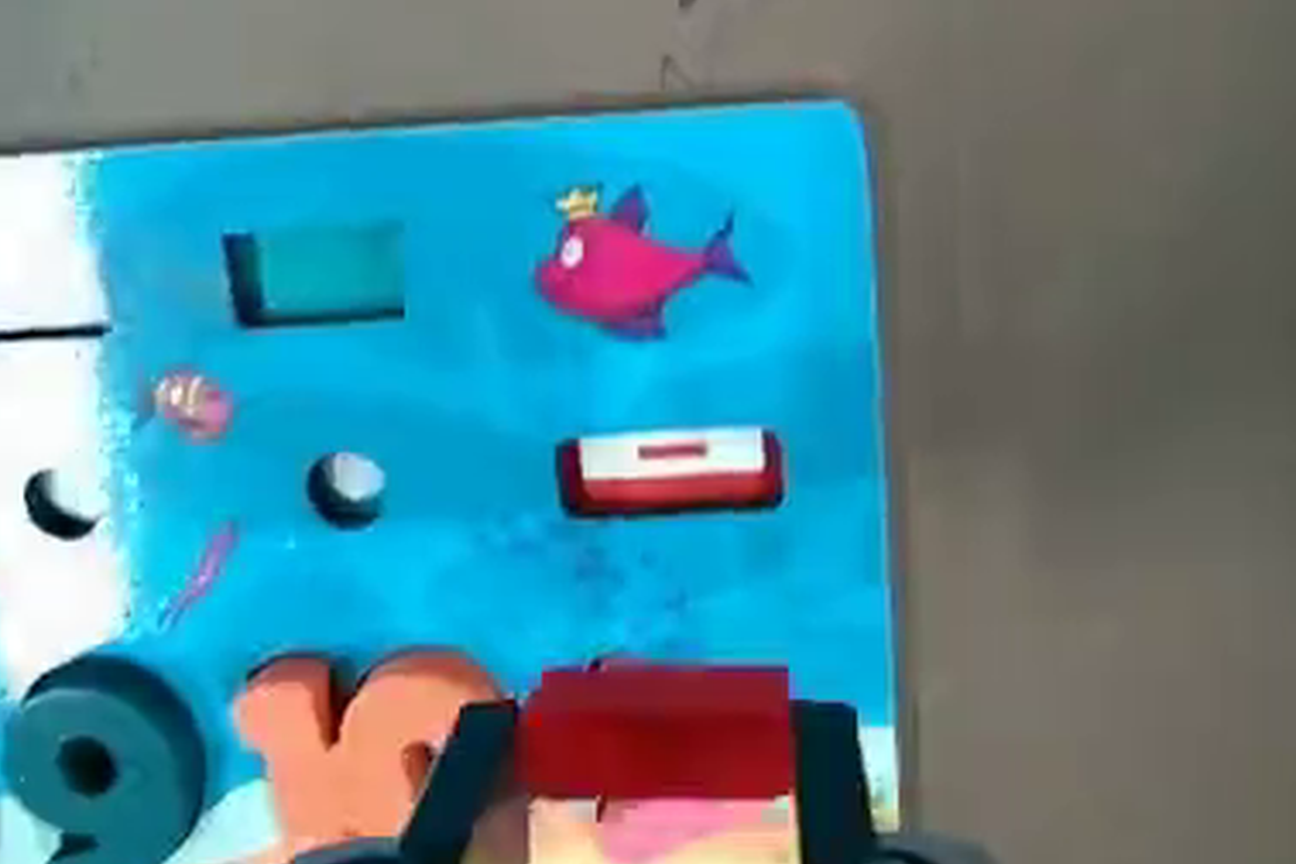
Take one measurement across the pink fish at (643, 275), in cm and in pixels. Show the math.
Actual size ≈ 1.8 cm
Edges: (611, 206), (663, 317)
Size in pixels = √((663 - 611)² + (317 - 206)²) = 123 px
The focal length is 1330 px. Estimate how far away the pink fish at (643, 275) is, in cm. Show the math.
Distance = focal length × actual size / size in pixels = 1330 × 1.8 / 123 = 19.5 cm
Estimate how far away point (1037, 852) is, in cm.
21.5
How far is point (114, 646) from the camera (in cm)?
20.7
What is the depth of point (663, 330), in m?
0.19
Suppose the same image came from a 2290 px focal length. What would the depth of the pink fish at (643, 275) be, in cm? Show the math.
Distance = focal length × actual size / size in pixels = 2290 × 1.8 / 123 = 33.5 cm
